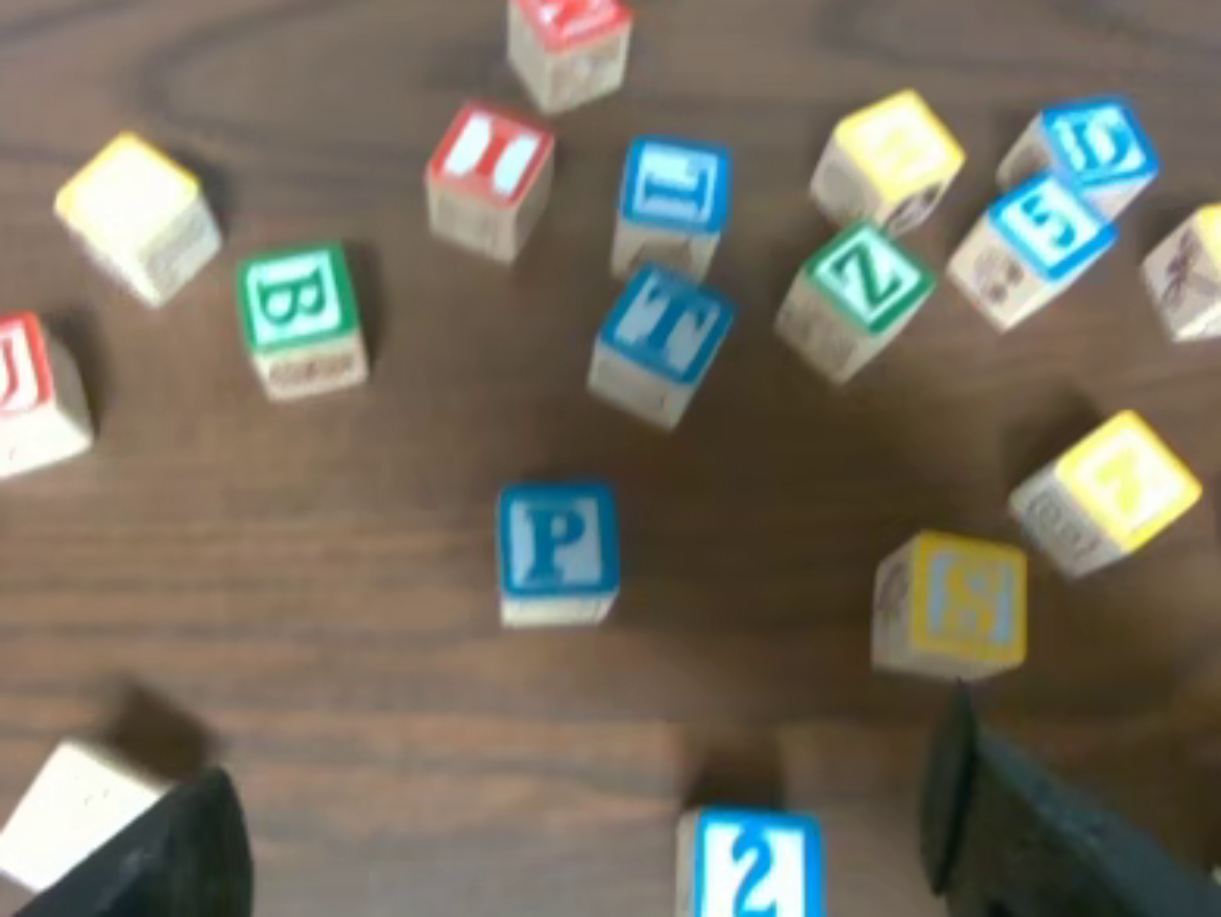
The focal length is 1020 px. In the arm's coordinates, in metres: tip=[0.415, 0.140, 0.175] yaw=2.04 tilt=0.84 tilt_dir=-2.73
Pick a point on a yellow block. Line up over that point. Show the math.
Yellow block: at (1122, 474)
Where the gripper would land: (517, 879)
Offset right in the picture ≈ 0.161 m
Offset up in the picture ≈ 0.103 m
Picture right, in the arm's axes = (cos(yaw), sin(yaw)) = (cos(2.04), sin(2.04)) = (-0.452, 0.892)
Picture up, in the arm's axes = (-sin(yaw), cos(yaw)) = (-0.892, -0.452)
Move = offset right · picture right + offset up · picture up = 0.161 · (-0.452, 0.892) + 0.103 · (-0.892, -0.452) = (-0.165, 0.097) m
Target = tip + move = (0.415, 0.140) + (-0.165, 0.097) = (0.250, 0.237) m
Length of the move = √((-0.165)² + 0.097²) = 0.191 m
Already lined up (within 0.02 m)? 0.191 ≥ 0.02, so no
